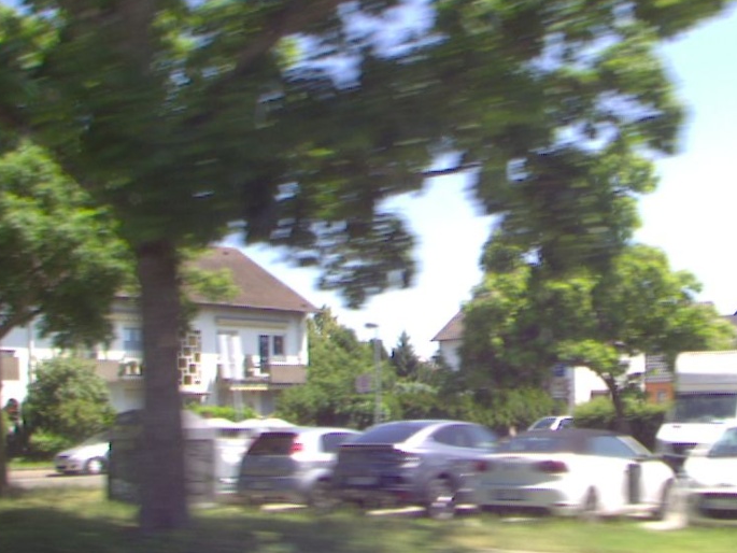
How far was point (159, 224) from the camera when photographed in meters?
9.08

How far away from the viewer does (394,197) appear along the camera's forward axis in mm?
14361

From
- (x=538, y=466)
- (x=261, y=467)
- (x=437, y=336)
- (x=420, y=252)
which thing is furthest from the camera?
(x=437, y=336)

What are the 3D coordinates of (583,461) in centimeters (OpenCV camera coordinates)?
(300, 244, 1428)

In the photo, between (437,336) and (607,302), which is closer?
(607,302)

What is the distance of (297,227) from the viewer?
1152 cm

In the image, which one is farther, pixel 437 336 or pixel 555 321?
pixel 437 336

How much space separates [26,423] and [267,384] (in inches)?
539

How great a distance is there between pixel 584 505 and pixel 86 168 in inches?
323

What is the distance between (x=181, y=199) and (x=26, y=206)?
1105cm

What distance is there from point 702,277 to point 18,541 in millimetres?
27063

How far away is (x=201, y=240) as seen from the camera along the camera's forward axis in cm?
900

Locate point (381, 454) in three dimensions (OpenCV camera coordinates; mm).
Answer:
(212, 2574, 15761)

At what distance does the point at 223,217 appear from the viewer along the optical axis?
9.24 metres

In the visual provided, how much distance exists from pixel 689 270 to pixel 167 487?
1050 inches

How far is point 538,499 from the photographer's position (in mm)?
13818

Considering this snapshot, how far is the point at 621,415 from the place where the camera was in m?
32.8

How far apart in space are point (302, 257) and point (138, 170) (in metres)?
2.09

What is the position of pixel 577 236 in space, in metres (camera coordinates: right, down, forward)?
(2.69, -0.49, 13.53)

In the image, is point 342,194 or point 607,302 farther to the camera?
point 607,302

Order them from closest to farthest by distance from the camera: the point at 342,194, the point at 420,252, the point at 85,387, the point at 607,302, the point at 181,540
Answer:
the point at 181,540 < the point at 342,194 < the point at 420,252 < the point at 607,302 < the point at 85,387

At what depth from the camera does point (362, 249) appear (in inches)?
608

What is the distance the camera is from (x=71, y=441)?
130 ft
